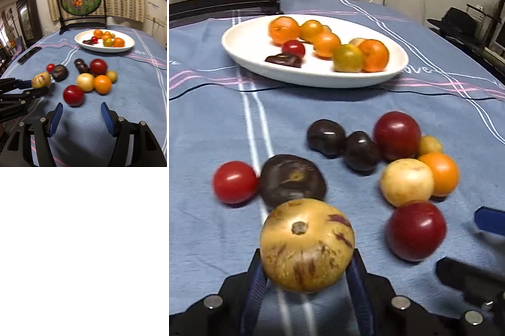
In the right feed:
[request] Tell me the distance from the viewpoint to the plate at (240,44). No need to be exact. Answer in a sentence.
[reply] The depth is 0.30 m.
[request] Taking depth into account, what's the distance between the plate at (240,44) and the streaked yellow fruit at (306,243)? No need to be exact. Tell me briefly.
[reply] roughly 0.32 m
[request] the depth at point (214,183)? No need to be exact. Tell me briefly.
[reply] Somewhere near 0.15 m.
[request] Can you tell how far point (365,328) is from the camera? No need to be exact. Tell me briefly.
[reply] Estimated at 0.07 m.
[request] What distance is the streaked yellow fruit at (306,243) from the camera at? No need to be exact. Tell me briefly.
[reply] Roughly 0.10 m.
[request] Checking: how far is point (457,93) from my camera right now? No need to be exact. Tell me briefly.
[reply] About 0.34 m.
